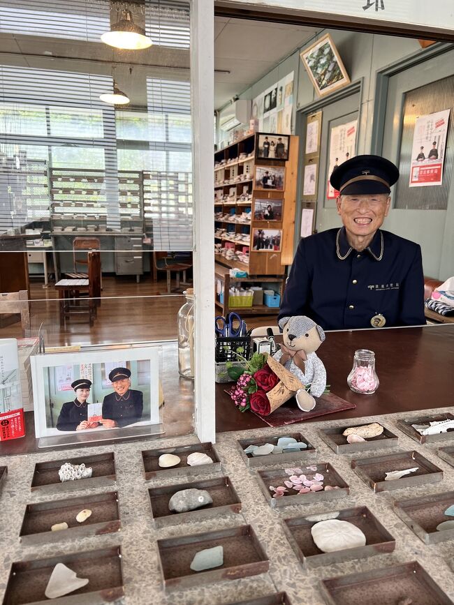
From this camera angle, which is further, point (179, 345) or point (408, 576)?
point (179, 345)

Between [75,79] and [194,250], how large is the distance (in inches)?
15.4

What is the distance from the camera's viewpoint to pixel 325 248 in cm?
212

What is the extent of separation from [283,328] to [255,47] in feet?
18.3

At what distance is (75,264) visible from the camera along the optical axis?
108 inches

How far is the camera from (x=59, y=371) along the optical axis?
3.01 feet

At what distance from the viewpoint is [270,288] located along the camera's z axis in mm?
5621

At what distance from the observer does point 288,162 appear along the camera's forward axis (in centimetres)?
520

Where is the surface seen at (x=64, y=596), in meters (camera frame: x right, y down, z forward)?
(-0.20, 0.37, 0.57)

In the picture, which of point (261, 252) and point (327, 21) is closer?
point (327, 21)

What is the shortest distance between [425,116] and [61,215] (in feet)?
11.4

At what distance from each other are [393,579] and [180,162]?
30.6 inches

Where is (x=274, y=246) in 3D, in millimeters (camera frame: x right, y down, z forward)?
(564, -658, 5340)

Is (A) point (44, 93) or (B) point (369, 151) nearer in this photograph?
(A) point (44, 93)

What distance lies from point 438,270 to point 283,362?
113 inches

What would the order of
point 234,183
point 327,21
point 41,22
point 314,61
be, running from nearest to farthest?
point 41,22, point 327,21, point 314,61, point 234,183

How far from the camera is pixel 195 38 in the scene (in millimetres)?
824

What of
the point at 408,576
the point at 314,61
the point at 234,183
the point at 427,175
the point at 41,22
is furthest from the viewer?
the point at 234,183

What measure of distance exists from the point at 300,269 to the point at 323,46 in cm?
347

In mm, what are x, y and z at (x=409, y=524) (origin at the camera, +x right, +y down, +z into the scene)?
(285, 346, 707)

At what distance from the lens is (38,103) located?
33.5 inches

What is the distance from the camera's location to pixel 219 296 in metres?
5.45

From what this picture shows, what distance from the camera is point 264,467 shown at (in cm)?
86
